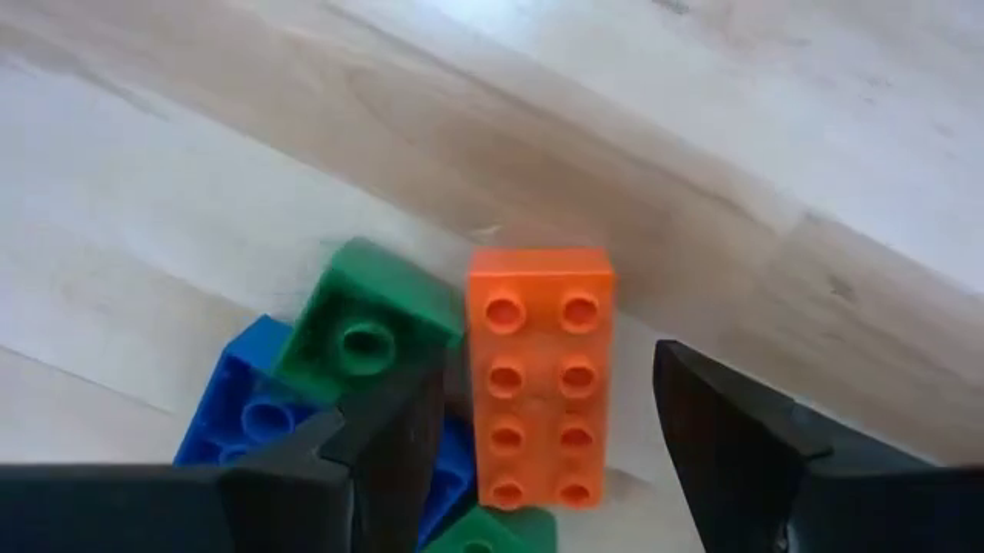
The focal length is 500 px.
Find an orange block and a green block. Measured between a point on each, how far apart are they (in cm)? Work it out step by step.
Orange block: at (541, 307), depth ~ 10.5 cm
Green block: at (489, 530), depth ~ 13.1 cm
Offset in the image plane ~ 6.2 cm
Depth offset = 13.1 - 10.5 = 2.6 cm
Straight-line distance = sqrt(offset in the image plane**2 + depth offset**2) = sqrt(6.2**2 + 2.6**2) = 6.7 cm
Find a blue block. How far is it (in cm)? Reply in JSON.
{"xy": [251, 412], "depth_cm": 11.7}
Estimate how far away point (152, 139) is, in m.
0.12
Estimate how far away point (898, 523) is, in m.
0.05
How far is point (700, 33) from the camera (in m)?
0.10
